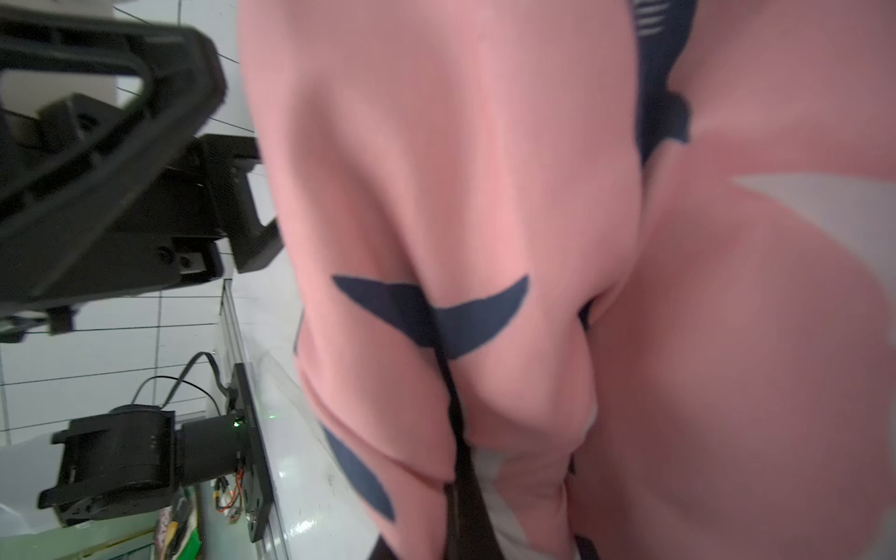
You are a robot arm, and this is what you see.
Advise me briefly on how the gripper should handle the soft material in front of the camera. Pinch a fold and lift gently.
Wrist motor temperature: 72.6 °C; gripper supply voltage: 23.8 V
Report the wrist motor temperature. The wrist motor temperature is 72.6 °C.
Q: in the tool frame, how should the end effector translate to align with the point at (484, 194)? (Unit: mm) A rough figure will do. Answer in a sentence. To aim the arm at the point at (484, 194), jog it 7 millimeters to the right and 76 millimeters up.
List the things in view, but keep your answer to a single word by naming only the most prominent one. Cloth
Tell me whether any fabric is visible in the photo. Yes, there is.
